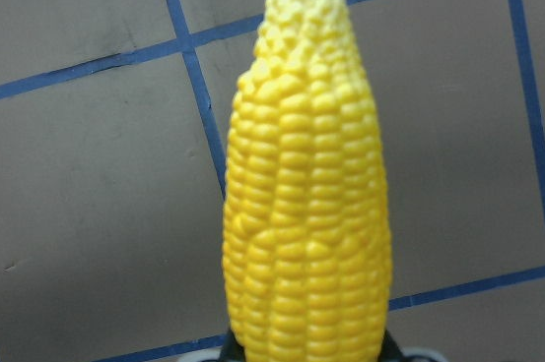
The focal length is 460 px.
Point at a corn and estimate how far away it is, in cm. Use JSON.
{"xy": [307, 267], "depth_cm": 10.7}
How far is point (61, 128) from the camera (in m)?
0.356
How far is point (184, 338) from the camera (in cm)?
38.1
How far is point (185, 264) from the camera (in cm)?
37.0
